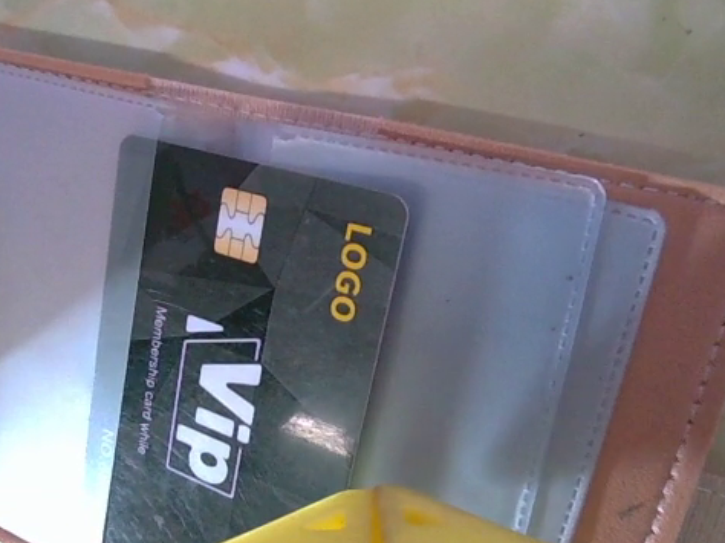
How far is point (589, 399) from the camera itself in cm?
9.1

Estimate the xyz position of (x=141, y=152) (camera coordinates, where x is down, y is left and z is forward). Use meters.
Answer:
(-0.021, 0.040, 0.107)

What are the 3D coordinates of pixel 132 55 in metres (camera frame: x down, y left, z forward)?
(-0.041, 0.044, 0.114)

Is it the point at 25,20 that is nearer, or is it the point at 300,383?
the point at 300,383

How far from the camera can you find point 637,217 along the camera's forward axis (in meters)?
0.086

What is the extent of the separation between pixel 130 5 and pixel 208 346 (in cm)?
6.6

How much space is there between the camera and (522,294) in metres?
0.091

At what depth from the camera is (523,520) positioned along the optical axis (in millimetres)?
96

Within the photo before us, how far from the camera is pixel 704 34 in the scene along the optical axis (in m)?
0.084

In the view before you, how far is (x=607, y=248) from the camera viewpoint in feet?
0.287

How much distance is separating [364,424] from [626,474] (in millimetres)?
42

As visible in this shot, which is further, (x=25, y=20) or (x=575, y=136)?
(x=25, y=20)

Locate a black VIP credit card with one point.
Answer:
(282,372)

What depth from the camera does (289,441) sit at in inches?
4.01

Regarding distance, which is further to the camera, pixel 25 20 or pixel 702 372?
pixel 25 20

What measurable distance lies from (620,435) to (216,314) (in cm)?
6.9

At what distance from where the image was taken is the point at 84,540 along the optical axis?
0.401 feet

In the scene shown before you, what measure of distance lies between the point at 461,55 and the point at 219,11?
4.5 cm
